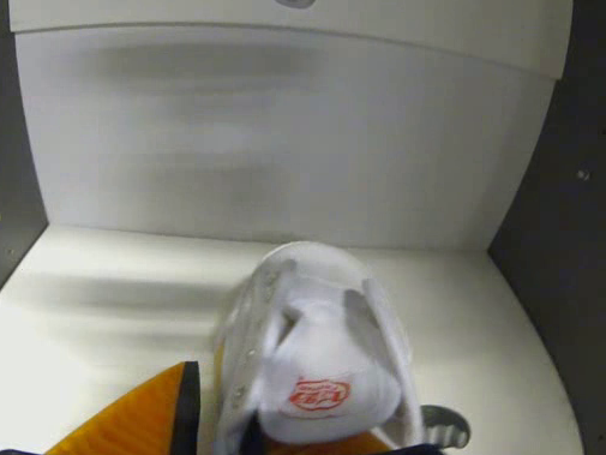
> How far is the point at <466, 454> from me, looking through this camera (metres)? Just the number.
0.153
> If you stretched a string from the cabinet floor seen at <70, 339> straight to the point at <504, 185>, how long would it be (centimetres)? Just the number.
30.3
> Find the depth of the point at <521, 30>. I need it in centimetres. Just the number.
18.5
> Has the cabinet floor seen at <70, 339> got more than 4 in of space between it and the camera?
yes
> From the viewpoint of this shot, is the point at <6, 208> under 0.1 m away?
no
